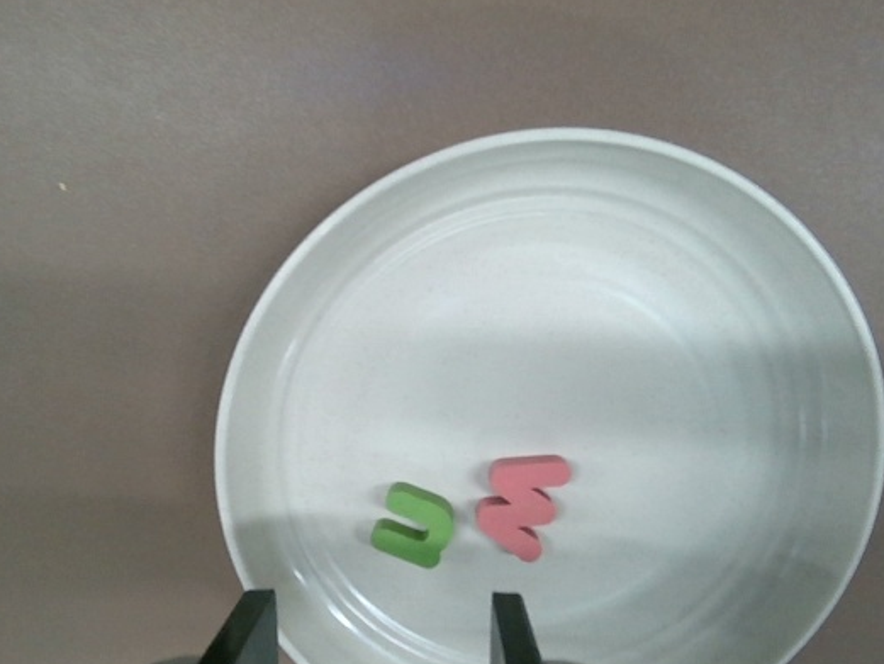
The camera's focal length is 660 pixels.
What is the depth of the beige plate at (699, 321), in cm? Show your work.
Real size ≈ 19.5 cm
Edges: (218, 500), (880, 366)
Size in pixels = √((880 − 218)² + (500 − 366)²) = 675 px
Distance = focal length × real size ÷ size in pixels = 660 × 19.5 ÷ 675 = 19.1 cm
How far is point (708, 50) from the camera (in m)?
0.190
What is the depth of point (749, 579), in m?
0.217
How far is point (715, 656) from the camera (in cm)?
21.9
